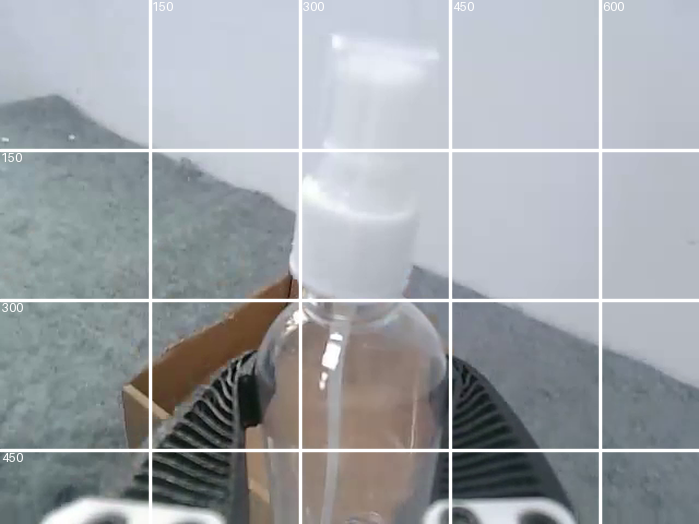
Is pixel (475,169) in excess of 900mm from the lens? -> No.
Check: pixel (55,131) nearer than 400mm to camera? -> No.
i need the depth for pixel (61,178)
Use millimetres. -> 512mm.
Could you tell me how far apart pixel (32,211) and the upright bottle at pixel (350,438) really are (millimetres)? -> 467mm.
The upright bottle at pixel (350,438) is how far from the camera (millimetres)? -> 109mm.
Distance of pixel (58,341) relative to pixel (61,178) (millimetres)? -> 241mm.
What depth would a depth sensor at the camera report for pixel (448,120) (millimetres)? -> 434mm.
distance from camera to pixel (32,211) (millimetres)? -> 457mm.
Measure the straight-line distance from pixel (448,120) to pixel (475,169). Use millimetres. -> 50mm.
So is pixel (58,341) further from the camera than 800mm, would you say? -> No.
